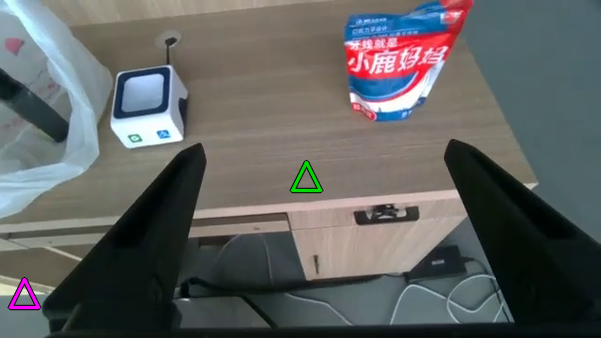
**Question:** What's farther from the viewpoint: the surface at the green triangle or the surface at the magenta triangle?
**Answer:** the surface at the magenta triangle

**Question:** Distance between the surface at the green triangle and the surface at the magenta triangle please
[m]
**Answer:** roughly 1.24 meters

